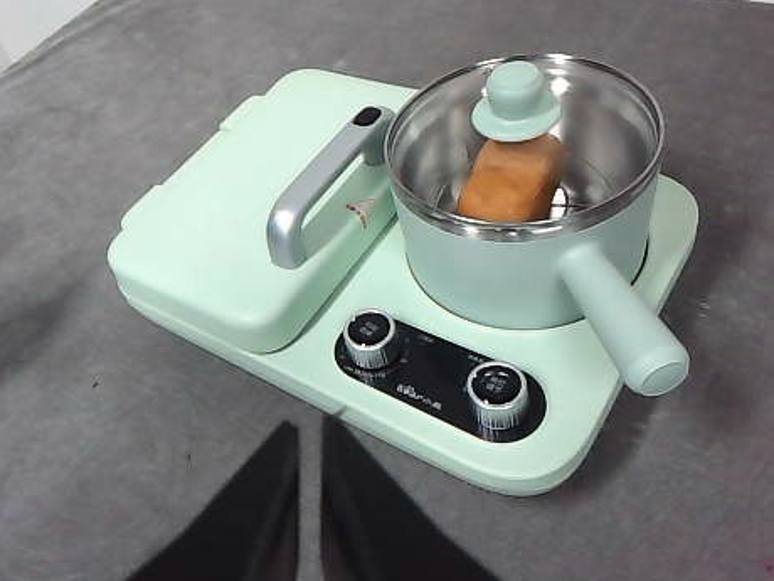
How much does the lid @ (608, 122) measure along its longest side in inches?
6.2 inches
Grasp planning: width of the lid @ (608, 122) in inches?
4.1 inches
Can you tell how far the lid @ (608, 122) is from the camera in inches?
18.1 inches
